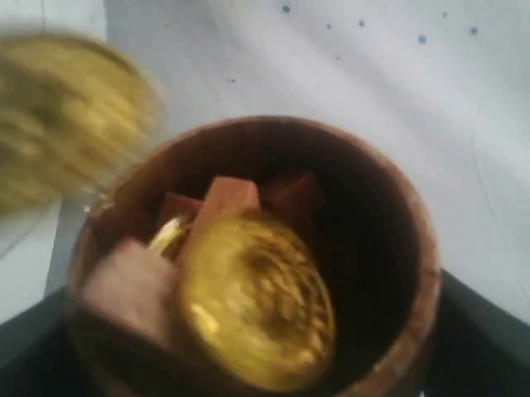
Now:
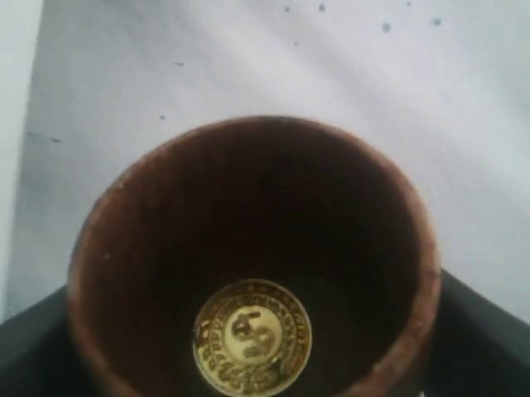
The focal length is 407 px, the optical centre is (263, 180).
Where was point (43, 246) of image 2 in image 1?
hidden
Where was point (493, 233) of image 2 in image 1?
out of view
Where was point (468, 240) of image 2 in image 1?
[522, 243]
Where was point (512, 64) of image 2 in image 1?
out of view
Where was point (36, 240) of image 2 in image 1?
hidden
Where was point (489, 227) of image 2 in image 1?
out of view
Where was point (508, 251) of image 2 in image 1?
out of view
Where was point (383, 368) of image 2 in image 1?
on the gripper
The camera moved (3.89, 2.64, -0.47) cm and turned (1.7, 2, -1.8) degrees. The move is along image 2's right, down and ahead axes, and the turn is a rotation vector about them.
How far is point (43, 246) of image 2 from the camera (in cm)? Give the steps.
Match in image 1: hidden, so can't triangulate
Estimated depth ≈ 58.0 cm
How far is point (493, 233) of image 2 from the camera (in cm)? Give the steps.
Match in image 1: out of view, so can't triangulate
Estimated depth ≈ 51.2 cm
